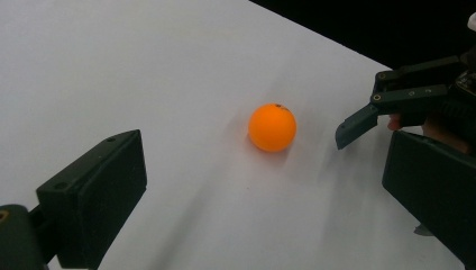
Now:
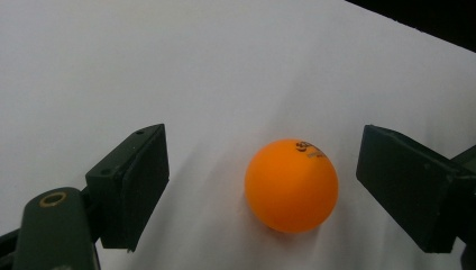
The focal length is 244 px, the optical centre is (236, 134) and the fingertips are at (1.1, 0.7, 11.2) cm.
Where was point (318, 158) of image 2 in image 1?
[285, 111]
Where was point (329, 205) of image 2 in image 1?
[292, 133]
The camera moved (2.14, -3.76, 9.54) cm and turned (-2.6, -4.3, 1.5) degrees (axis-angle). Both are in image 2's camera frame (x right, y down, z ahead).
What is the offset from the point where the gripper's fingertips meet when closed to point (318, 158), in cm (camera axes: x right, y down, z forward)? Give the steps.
Same point in image 1: (285, 111)
Lens distortion: small
With the camera's turn undone = (285, 111) rotated by (2.6, 4.3, -1.5) degrees = (304, 98)
Shift in y = 98 - 158 = -60 px
Pixels from centre = 98 - 134 = -36 px
Depth = (focal length * move down - pixels from centre * move ahead) / shift = (244 * (-3.76) - (-36) * 9.54) / (-60) = (-917.44 - (-343.44)) / (-60) = -574 / (-60) = 9.6 cm
Right of the camera = (x - centre x) * depth / focal length = (318 - 236) * 9.6 / 244 = 3.2 cm
Down from the camera = (y - centre y) * depth / focal length = (158 - 134) * 9.6 / 244 = 0.9 cm
Offset = (right, down, depth) - fingertips = (3.2, 0.9, 9.6) - (1.1, 0.7, 11.2) = (2.1, 0.2, -1.6) cm
Between the fingers? maybe
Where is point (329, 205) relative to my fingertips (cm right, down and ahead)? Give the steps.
Same point in image 1: (292, 133)
Lens distortion: small
With the camera's turn undone = (292, 133) rotated by (2.6, 4.3, -1.5) degrees = (312, 120)
Shift in y = 120 - 205 = -85 px
Pixels from centre = 120 - 134 = -14 px
Depth = (focal length * move down - pixels from centre * move ahead) / shift = (244 * (-3.76) - (-14) * 9.54) / (-85) = (-917.44 - (-133.56)) / (-85) = -783.88 / (-85) = 9.2 cm
Right of the camera = (x - centre x) * depth / focal length = (329 - 236) * 9.2 / 244 = 3.5 cm
Down from the camera = (y - centre y) * depth / focal length = (205 - 134) * 9.2 / 244 = 2.7 cm
Offset = (right, down, depth) - fingertips = (3.5, 2.7, 9.2) - (1.1, 0.7, 11.2) = (2.4, 2.0, -2.0) cm
Between the fingers? maybe
